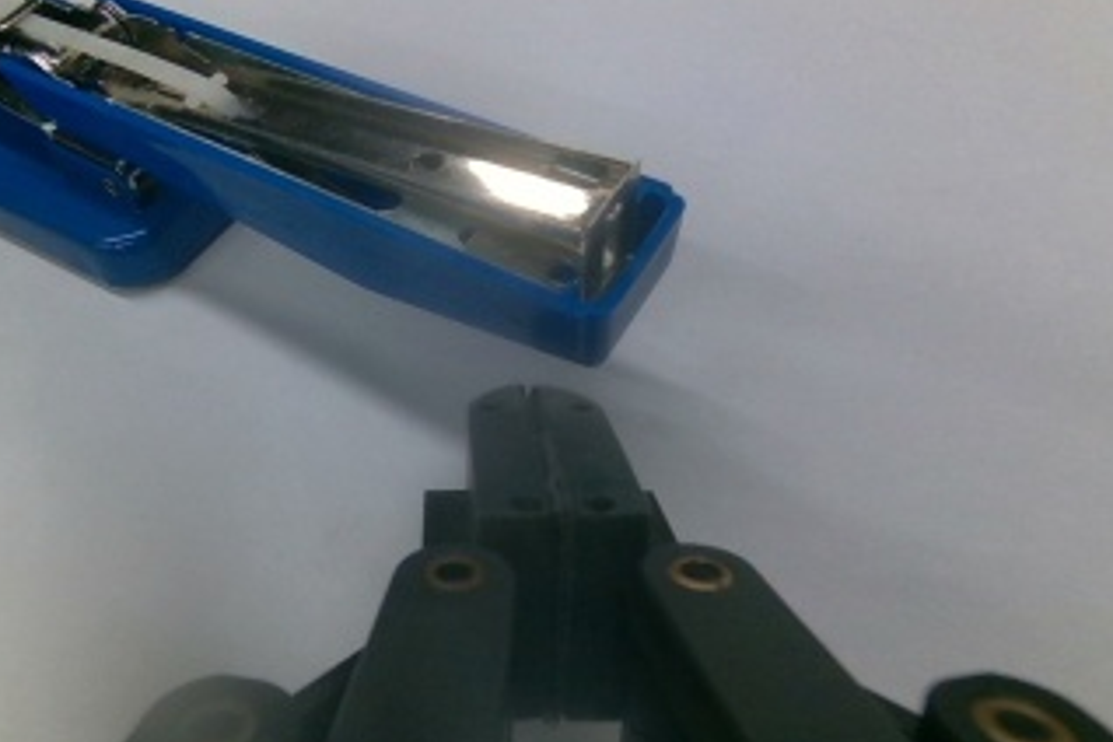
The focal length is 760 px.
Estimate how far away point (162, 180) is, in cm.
13.7
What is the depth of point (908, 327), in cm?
12.6
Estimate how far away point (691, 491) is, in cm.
11.4
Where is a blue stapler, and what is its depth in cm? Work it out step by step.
Location: (99, 124)
Edge pixels: (141, 285), (224, 33)
Span in the image = sqrt((224 - 141)**2 + (285 - 33)**2) = 265 px
True span ~ 4.6 cm
Distance from the camera = focal length * true span / span in the image = 760 * 4.6 / 265 = 13.2 cm
